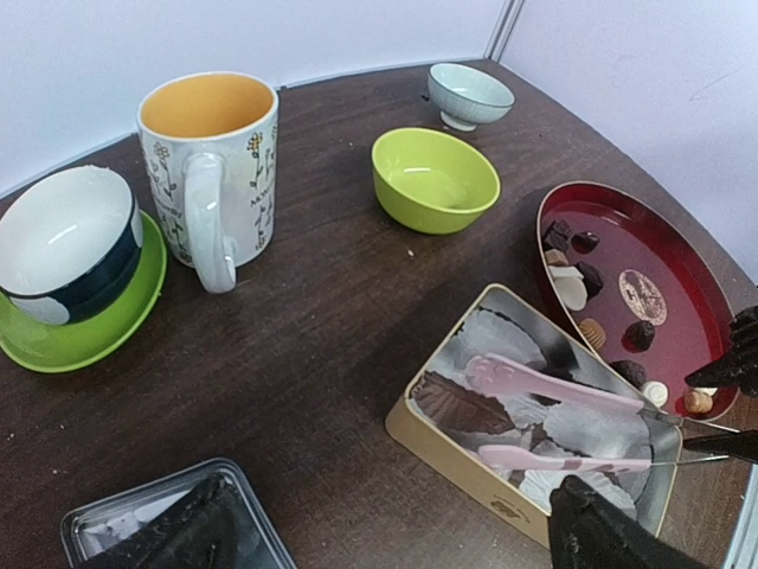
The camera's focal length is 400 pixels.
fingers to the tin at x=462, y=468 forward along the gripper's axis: 0.087 metres.
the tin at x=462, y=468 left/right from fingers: 0.039 metres right.
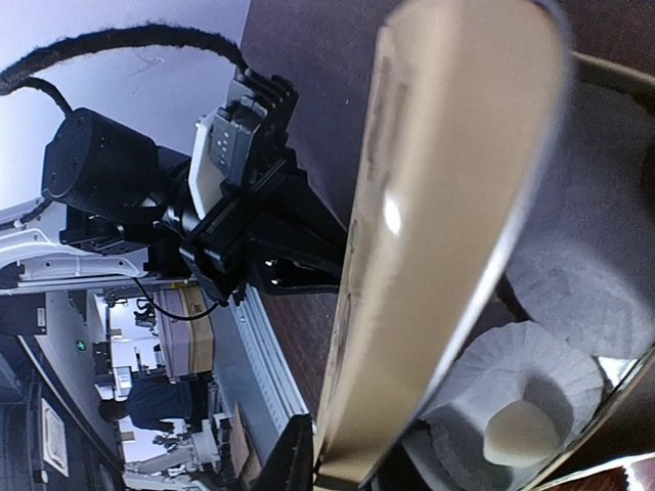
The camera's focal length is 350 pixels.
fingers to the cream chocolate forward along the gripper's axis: 0.011 metres.
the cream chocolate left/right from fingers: 0.076 metres right.
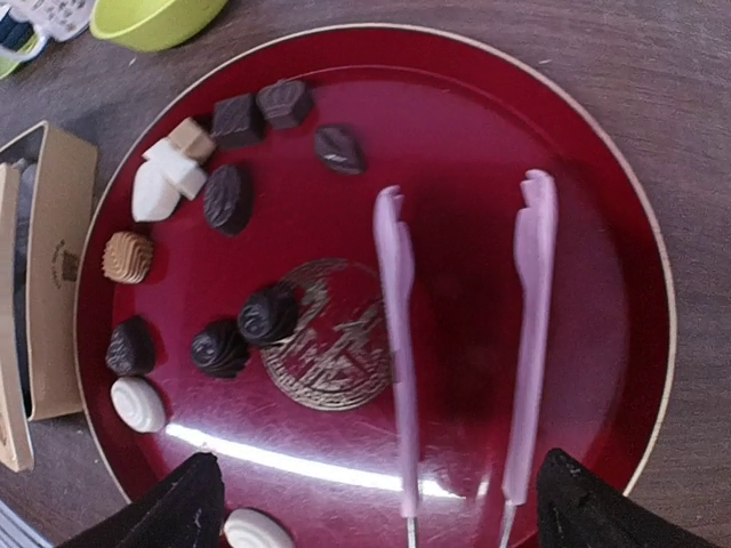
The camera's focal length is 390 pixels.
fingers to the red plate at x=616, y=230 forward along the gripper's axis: 0.083 metres.
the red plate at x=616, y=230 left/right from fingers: 0.109 metres right.
